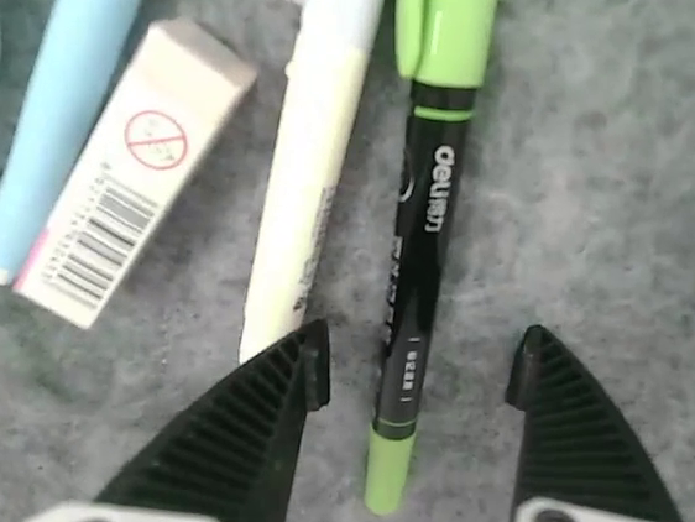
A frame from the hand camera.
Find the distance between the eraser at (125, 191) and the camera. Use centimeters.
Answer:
about 9.8 cm
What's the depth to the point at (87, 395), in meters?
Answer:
about 0.138 m
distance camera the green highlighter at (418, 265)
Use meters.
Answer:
about 0.105 m
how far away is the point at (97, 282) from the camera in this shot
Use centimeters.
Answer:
about 10.8 cm
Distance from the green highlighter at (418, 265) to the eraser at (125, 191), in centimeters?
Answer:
about 5.4 cm
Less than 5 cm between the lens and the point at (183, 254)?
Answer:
no
